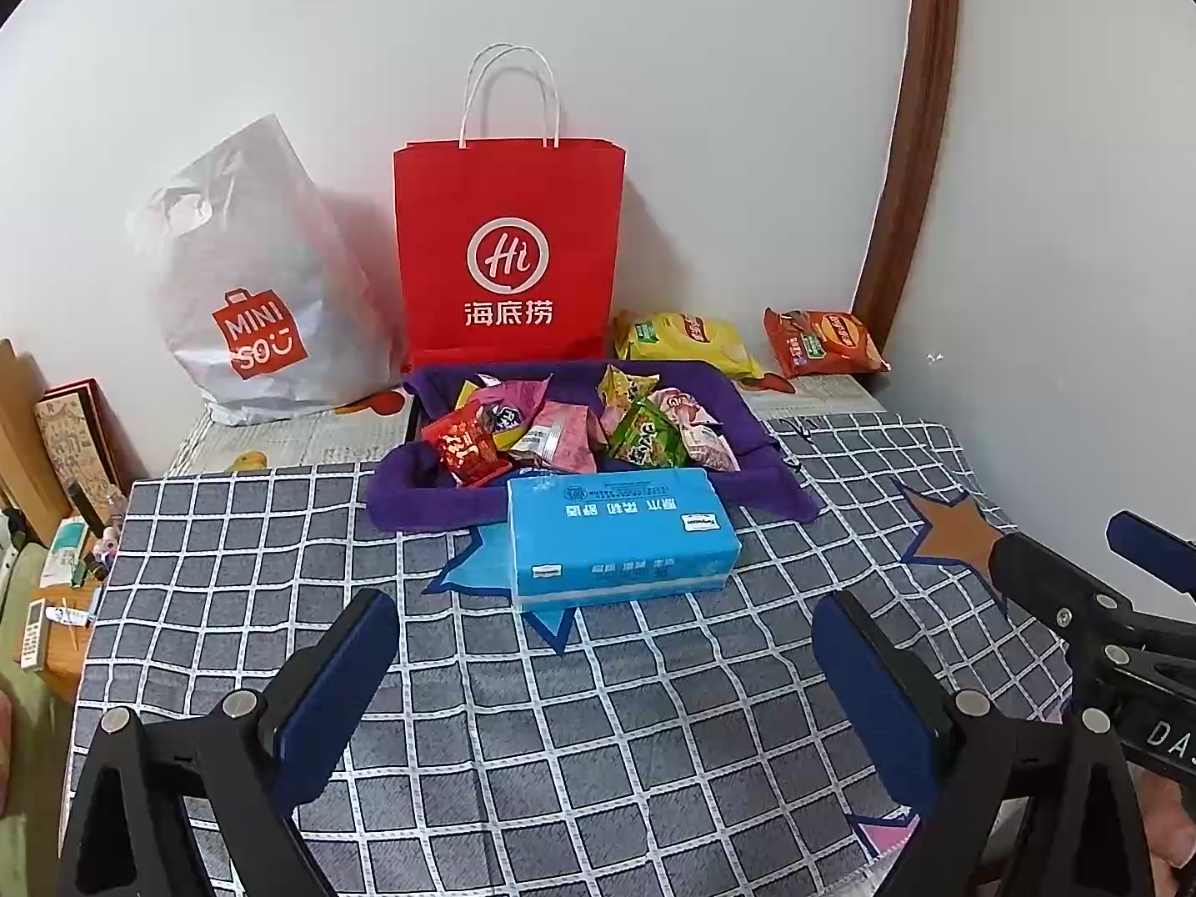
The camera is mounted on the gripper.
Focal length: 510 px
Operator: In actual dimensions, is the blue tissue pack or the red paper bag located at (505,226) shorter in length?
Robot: The blue tissue pack.
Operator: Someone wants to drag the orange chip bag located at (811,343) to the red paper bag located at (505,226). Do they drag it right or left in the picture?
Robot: Left.
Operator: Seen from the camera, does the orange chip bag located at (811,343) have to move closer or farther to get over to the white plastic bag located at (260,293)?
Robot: Closer.
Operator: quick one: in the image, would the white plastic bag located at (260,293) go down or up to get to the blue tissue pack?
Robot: Down.
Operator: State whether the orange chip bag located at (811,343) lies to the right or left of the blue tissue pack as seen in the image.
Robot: Right.
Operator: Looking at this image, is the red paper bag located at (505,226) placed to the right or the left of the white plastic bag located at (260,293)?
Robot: Right.
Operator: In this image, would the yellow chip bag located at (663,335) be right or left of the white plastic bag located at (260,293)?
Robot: Right.
